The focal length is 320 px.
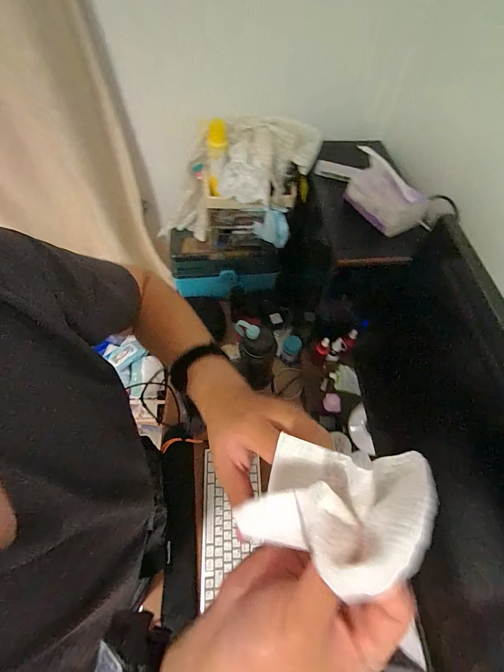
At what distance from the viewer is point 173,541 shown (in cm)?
66.4

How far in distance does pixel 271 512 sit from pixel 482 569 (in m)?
0.787

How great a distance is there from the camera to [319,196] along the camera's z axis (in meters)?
0.717

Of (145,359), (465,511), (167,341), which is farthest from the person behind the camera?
(145,359)

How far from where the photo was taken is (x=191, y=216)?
91.7cm

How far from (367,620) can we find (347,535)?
0.056 meters

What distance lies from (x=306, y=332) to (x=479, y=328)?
418mm

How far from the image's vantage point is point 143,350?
108.1 cm

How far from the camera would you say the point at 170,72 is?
64.2cm

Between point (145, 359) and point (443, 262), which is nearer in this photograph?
point (443, 262)

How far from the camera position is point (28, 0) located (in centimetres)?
55.4

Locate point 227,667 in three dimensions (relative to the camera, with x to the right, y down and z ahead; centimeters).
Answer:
(-1.4, 18.4, 17.6)

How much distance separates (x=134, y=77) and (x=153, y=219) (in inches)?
14.92

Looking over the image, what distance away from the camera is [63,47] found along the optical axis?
63.0 cm

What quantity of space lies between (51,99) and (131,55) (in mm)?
205

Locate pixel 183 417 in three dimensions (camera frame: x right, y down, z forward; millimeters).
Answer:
(-171, 204, 792)

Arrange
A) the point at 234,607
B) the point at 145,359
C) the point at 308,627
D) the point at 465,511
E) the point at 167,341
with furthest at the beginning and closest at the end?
1. the point at 145,359
2. the point at 465,511
3. the point at 167,341
4. the point at 234,607
5. the point at 308,627

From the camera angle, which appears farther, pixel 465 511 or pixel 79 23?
pixel 465 511

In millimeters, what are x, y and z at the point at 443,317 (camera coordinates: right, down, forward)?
(434, -41, 716)

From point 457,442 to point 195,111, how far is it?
3.047 ft

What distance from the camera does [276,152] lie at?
67.7cm

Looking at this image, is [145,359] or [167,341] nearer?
[167,341]

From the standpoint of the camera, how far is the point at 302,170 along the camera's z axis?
2.260 feet
